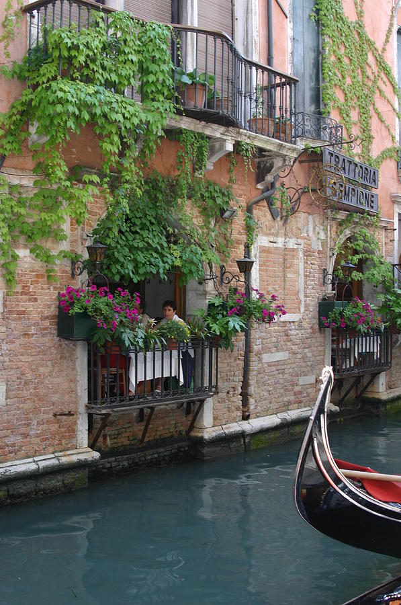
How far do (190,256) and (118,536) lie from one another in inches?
115

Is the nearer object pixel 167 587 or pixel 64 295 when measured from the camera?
pixel 167 587

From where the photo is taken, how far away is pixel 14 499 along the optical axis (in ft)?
18.6

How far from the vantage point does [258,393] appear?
828 cm

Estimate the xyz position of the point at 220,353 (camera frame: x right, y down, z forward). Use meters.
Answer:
(0.23, 0.58, 7.80)

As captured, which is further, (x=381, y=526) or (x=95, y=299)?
(x=95, y=299)

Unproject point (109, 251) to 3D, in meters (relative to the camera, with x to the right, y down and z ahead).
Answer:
(-0.85, -0.48, 6.43)

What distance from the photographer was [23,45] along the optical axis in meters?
5.85

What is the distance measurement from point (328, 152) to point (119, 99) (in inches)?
162

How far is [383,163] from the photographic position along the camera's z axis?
11.0 metres

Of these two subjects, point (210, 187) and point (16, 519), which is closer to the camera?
point (16, 519)

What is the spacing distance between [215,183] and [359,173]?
3.13 m

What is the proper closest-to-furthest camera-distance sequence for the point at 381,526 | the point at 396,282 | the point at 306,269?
the point at 381,526 < the point at 306,269 < the point at 396,282

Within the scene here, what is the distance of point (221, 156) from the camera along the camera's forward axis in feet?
24.5

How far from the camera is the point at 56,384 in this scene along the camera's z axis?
610 cm

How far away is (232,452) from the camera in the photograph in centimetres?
782

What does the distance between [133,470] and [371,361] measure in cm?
454

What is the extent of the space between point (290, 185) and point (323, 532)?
550 centimetres

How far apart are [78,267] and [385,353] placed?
5.79 meters

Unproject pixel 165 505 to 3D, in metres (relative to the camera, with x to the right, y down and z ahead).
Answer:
(-0.30, 1.76, 5.96)

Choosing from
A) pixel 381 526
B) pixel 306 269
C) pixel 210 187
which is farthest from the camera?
pixel 306 269

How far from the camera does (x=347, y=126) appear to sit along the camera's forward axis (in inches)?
393

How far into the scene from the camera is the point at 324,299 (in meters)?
9.48
